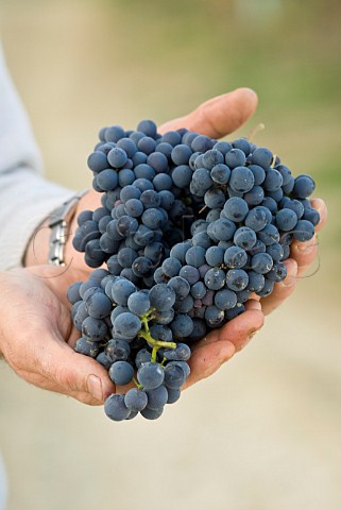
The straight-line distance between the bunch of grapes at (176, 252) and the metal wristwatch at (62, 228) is 0.182 metres.
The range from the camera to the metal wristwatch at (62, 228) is 0.690 metres.
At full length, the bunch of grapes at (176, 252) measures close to 0.167 metres.
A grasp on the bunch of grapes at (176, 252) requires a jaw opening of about 0.113 metres.
